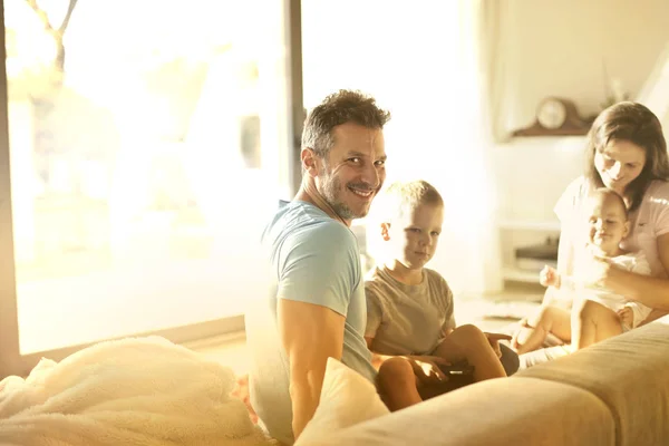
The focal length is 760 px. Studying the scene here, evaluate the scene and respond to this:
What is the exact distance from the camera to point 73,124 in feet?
8.56

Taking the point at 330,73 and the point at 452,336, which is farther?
the point at 330,73

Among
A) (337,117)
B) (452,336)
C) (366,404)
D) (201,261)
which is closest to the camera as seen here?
(366,404)

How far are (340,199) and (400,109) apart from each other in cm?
194

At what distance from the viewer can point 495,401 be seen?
3.29ft

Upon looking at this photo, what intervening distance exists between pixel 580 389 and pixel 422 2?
2.77 m

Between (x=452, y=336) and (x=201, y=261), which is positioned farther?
(x=201, y=261)

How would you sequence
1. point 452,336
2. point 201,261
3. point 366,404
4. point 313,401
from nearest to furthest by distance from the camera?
point 366,404
point 313,401
point 452,336
point 201,261

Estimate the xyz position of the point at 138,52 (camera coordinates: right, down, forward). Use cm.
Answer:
(-72, -63, 279)

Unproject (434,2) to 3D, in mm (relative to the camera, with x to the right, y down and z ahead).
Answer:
(466, -1029, 3537)

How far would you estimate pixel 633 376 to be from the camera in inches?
47.1

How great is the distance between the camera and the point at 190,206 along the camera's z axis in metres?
3.03

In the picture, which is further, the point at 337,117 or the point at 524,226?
the point at 524,226

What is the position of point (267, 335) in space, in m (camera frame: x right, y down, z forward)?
(-0.15, 0.24, 1.63)

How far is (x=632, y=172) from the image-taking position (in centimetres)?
264

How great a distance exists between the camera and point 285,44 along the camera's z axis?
322 cm

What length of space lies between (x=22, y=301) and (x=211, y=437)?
52.1 inches

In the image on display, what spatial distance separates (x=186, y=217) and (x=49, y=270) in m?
0.60

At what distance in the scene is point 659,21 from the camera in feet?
9.66

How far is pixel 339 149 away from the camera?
178 cm

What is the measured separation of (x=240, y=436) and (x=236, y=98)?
1878 millimetres

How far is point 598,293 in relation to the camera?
8.50ft

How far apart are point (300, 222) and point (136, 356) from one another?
0.45m
